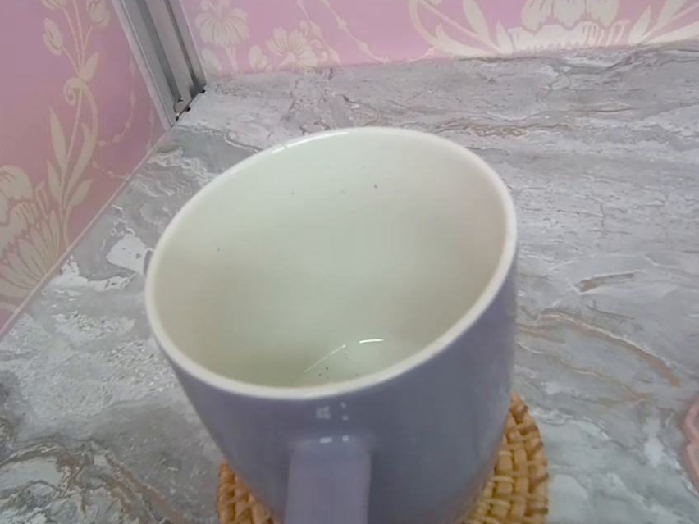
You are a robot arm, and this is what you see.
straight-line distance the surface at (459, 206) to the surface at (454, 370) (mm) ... 56
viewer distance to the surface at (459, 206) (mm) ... 149
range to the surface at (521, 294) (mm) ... 231
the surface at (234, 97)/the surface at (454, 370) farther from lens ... surface at (234, 97)
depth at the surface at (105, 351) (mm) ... 250
